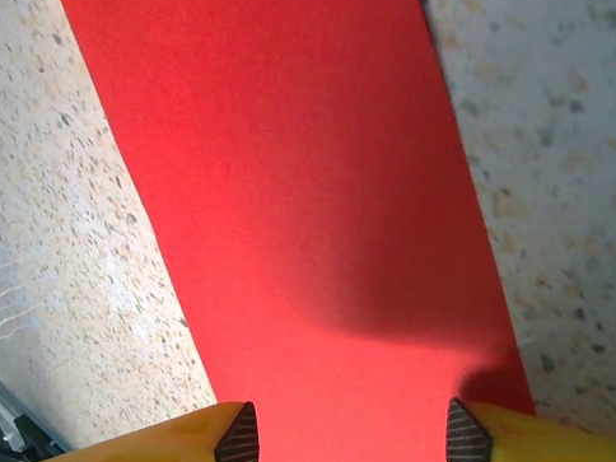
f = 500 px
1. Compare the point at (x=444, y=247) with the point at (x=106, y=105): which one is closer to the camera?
point at (x=444, y=247)
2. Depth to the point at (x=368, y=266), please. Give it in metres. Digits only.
0.095
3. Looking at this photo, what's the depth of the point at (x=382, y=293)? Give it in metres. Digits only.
0.095
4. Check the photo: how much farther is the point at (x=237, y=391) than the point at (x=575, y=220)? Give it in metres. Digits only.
0.091
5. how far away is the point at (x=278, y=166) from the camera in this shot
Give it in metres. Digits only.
0.102
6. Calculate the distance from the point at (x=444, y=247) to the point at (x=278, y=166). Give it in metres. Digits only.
0.039
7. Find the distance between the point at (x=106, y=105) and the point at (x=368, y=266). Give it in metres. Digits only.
0.091
